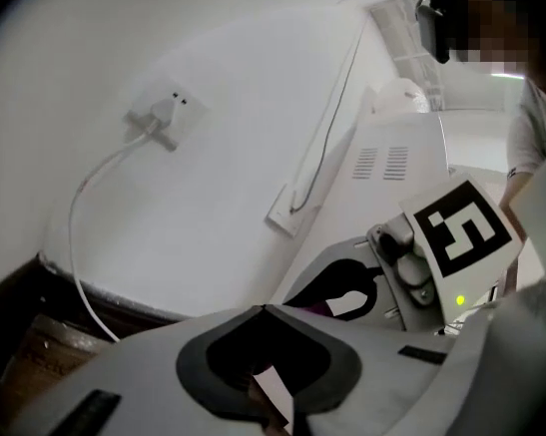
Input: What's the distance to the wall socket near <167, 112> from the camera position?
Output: Estimated at 15.9 cm.
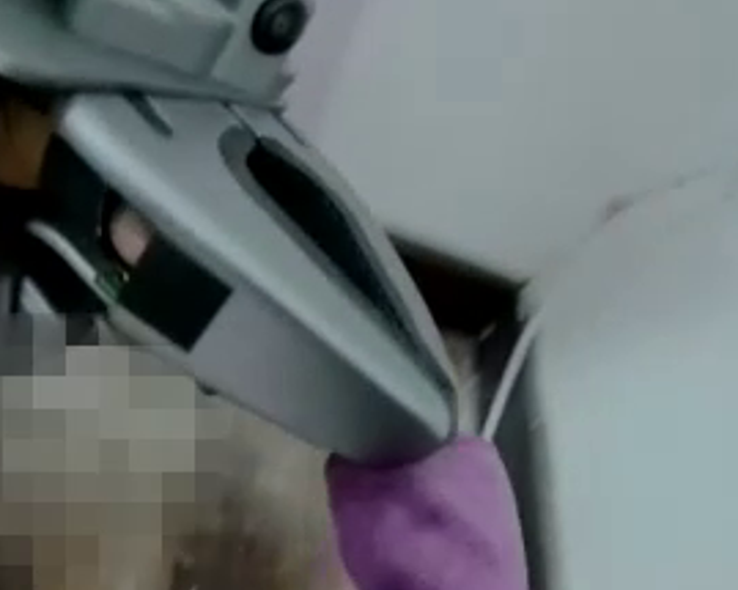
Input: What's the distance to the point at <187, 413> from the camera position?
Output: Estimated at 30.8 cm.
